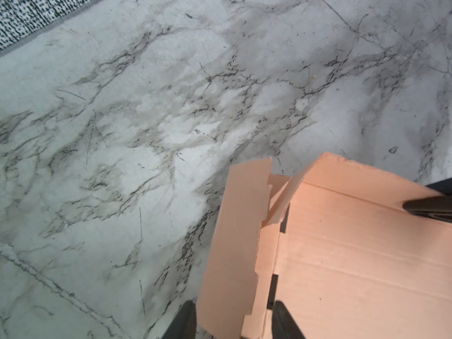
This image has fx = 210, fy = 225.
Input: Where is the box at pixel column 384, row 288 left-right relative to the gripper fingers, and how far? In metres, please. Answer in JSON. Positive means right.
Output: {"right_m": 0.105}
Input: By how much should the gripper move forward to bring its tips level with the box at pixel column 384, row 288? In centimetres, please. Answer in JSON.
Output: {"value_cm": 3.9}
